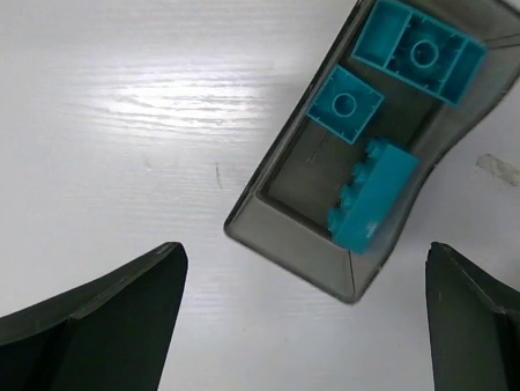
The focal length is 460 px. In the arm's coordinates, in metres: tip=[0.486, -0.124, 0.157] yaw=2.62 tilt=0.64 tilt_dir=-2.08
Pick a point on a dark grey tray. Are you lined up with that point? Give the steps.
Dark grey tray: at (292, 213)
Where the gripper would land if lowered straight down: (304, 178)
Gap right in the picture ~ -0.008 m
Gap up in the picture ~ -0.023 m
Picture right, in the arm's axes = (cos(yaw), sin(yaw)) = (cos(2.62), sin(2.62)) = (-0.867, 0.498)
Picture up, in the arm's axes = (-sin(yaw), cos(yaw)) = (-0.498, -0.867)
Move = gap right * picture right + gap up * picture up = -0.008 * (-0.867, 0.498) + (-0.023) * (-0.498, -0.867) = (0.018, 0.016) m
Goal = tip + move = (0.486, -0.124) + (0.018, 0.016) = (0.504, -0.108) m
Length of the move = sqrt(0.018**2 + 0.016**2) = 0.024 m
Lined up (within 0.02 m)? 0.024 >= 0.02, so no
